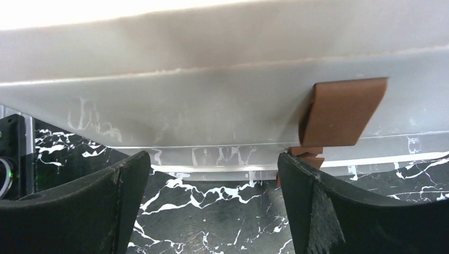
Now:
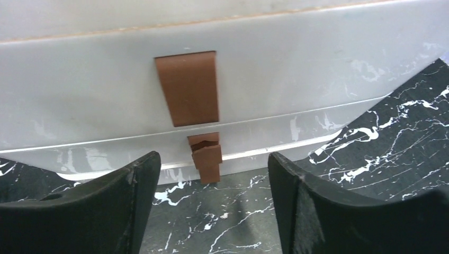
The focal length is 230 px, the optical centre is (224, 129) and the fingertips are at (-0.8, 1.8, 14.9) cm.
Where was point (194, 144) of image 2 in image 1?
[298, 155]
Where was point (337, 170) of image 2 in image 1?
[432, 189]
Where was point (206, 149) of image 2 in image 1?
[308, 159]
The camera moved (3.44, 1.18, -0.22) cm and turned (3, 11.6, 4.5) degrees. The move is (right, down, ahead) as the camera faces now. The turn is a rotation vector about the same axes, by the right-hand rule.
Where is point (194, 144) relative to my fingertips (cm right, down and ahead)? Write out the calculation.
In image 1: (298, 155)
Lens distortion: small
Corrected for the turn = (298, 155) rotated by (-3, -11.6, -4.5) degrees = (252, 162)
Shift in x = 252 - 194 = 58 px
Pixels from centre = 252 - 224 = 28 px
Depth = (focal length * move right - pixels from centre * move ahead) / shift = (230 * 3.44 - 28 * (-0.22)) / 58 = (791.2 - (-6.16)) / 58 = 797.36 / 58 = 13.7 cm
Right of the camera = (x - centre x) * depth / focal length = (194 - 224) * 13.7 / 230 = -1.8 cm
Down from the camera = (y - centre y) * depth / focal length = (144 - 129) * 13.7 / 230 = 0.9 cm
From the fingertips = (right, down, depth) - fingertips = (-1.8, 0.9, 13.7) - (-0.8, 1.8, 14.9) = (-1.0, -0.9, -1.2) cm
Between the fingers? maybe
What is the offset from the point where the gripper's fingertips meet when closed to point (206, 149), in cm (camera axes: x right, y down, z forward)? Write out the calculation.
In image 1: (308, 159)
Lens distortion: small
Corrected for the turn = (308, 159) rotated by (-3, -11.6, -4.5) degrees = (261, 165)
Shift in x = 261 - 206 = 55 px
Pixels from centre = 261 - 224 = 37 px
Depth = (focal length * move right - pixels from centre * move ahead) / shift = (230 * 3.44 - 37 * (-0.22)) / 55 = (791.2 - (-8.14)) / 55 = 799.34 / 55 = 14.5 cm
Right of the camera = (x - centre x) * depth / focal length = (206 - 224) * 14.5 / 230 = -1.1 cm
Down from the camera = (y - centre y) * depth / focal length = (149 - 129) * 14.5 / 230 = 1.3 cm
From the fingertips = (right, down, depth) - fingertips = (-1.1, 1.3, 14.5) - (-0.8, 1.8, 14.9) = (-0.3, -0.5, -0.4) cm
Between the fingers? yes
